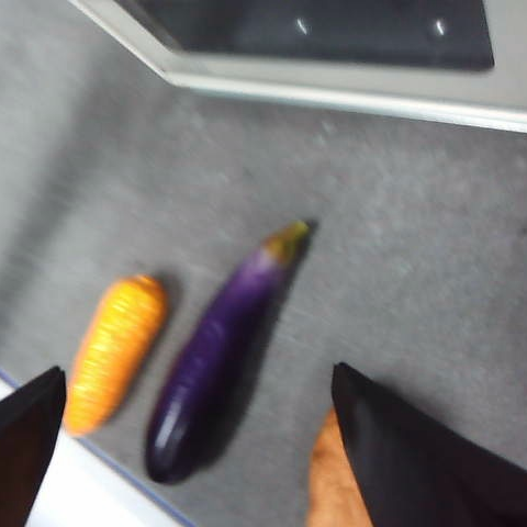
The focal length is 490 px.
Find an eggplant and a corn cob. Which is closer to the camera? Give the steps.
Eggplant: at (217, 342), depth ≈ 32.5 cm
Corn cob: at (114, 346), depth ≈ 37.6 cm
Comparison: 32.5 < 37.6
Closer to the camera: eggplant
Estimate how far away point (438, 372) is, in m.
0.286
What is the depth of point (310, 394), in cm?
32.4
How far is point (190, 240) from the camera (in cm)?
40.6
